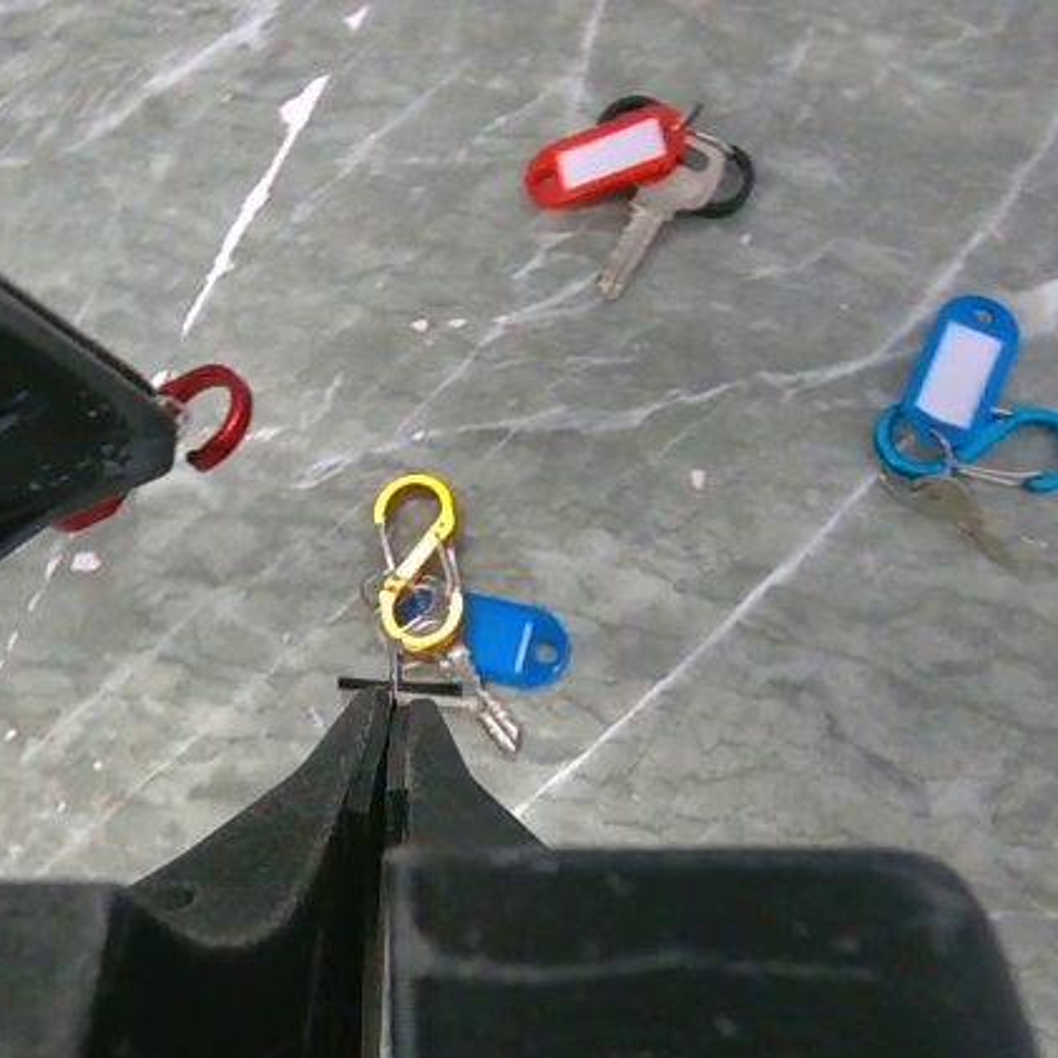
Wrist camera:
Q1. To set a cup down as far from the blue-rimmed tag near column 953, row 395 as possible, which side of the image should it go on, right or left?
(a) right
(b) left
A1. b

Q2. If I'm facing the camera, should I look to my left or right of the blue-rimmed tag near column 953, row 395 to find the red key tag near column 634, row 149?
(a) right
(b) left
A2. a

